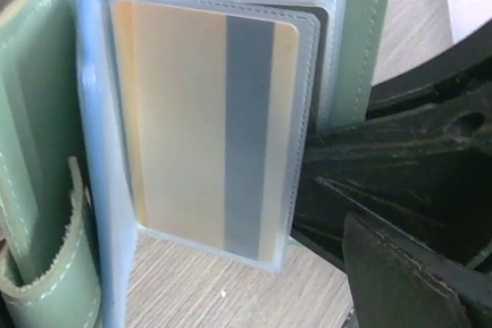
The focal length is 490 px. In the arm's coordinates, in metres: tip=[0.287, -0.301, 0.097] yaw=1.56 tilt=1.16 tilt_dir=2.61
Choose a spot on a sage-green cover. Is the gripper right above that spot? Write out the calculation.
Sage-green cover: pixel (13, 61)
Spot straight below the gripper: (161, 216)
Error right in the image ≈ -0.070 m
Error up in the image ≈ 0.032 m
Image right, in the arm's axes = (cos(yaw), sin(yaw)) = (cos(1.56), sin(1.56)) = (0.011, 1.000)
Image up, in the arm's axes = (-sin(yaw), cos(yaw)) = (-1.000, 0.011)
Move = error right · image right + error up · image up = -0.070 · (0.011, 1.000) + 0.032 · (-1.000, 0.011) = (-0.033, -0.070) m
New position = tip + move = (0.287, -0.301) + (-0.033, -0.070) = (0.254, -0.371) m
Length of the move = √((-0.033)² + (-0.070)²) = 0.077 m
Lined up (within 0.02 m)? 0.077 ≥ 0.02, so no
